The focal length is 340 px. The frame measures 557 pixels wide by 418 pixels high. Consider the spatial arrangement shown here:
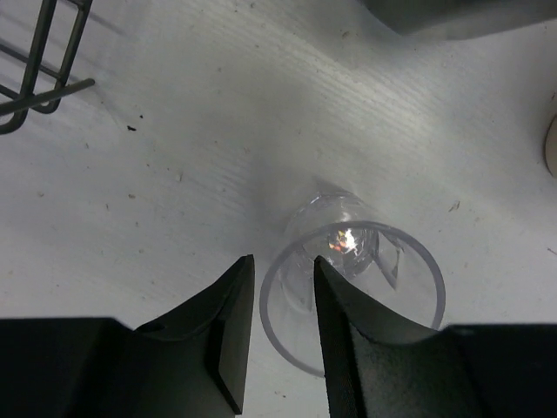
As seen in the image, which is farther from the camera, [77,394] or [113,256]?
[113,256]

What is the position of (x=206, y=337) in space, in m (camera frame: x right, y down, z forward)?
(-0.016, 0.025, 0.070)

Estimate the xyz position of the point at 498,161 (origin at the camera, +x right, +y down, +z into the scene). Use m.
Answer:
(0.106, -0.026, 0.169)

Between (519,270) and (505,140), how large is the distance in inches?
2.91

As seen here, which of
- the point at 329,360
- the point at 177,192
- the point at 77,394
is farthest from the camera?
the point at 177,192

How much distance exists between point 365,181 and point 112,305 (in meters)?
0.16

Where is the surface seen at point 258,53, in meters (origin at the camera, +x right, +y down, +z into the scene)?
(-0.012, -0.074, 0.157)

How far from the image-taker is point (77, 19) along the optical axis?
0.15m

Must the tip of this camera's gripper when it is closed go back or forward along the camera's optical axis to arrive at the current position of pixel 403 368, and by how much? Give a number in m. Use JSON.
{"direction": "back", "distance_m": 0.106}

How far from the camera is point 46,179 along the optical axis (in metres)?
0.18

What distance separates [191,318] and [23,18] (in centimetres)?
16.7

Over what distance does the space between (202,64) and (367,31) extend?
0.08 meters

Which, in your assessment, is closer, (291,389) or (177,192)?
(177,192)

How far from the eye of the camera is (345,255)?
0.18 meters

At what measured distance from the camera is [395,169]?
0.565 feet

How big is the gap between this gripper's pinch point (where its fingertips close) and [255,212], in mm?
40

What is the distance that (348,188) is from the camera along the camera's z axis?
17.6cm

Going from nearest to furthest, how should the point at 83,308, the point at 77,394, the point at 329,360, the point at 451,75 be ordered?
1. the point at 77,394
2. the point at 329,360
3. the point at 451,75
4. the point at 83,308

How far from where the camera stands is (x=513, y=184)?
17.2cm

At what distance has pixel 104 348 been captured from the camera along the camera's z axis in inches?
1.47

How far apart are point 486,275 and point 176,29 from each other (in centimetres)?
20.4

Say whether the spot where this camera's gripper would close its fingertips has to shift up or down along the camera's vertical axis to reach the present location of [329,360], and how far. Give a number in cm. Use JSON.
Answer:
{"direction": "down", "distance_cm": 2.5}

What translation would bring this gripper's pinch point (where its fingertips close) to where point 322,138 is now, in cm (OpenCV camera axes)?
(2.0, -5.5, 1.9)

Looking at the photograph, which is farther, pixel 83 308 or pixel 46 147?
pixel 83 308

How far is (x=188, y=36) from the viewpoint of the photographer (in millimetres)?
155

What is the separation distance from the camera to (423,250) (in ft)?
0.60

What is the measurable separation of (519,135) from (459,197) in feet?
0.13
